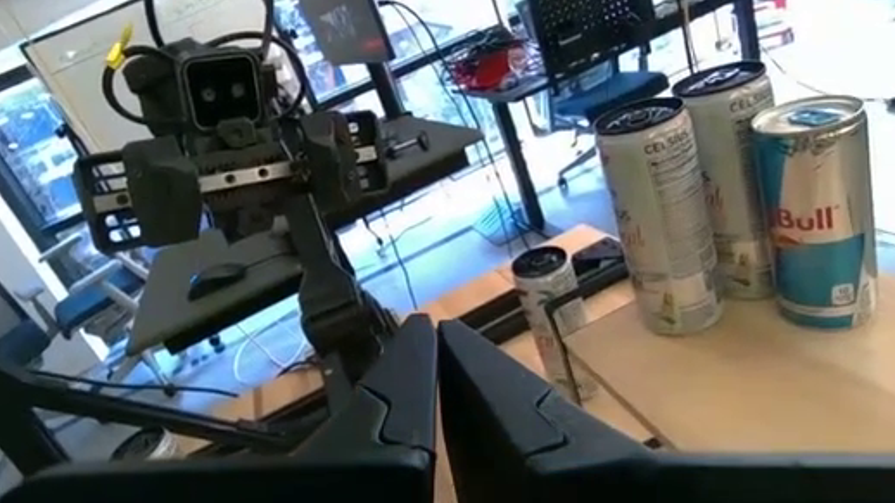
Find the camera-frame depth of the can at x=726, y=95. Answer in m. About 0.336 m.
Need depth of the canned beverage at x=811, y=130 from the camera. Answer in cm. Approximately 29.7 cm.
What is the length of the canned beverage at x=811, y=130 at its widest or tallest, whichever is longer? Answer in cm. My estimate is 13.8 cm.
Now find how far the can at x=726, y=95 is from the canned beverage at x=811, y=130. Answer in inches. Roughly 2.1 in.
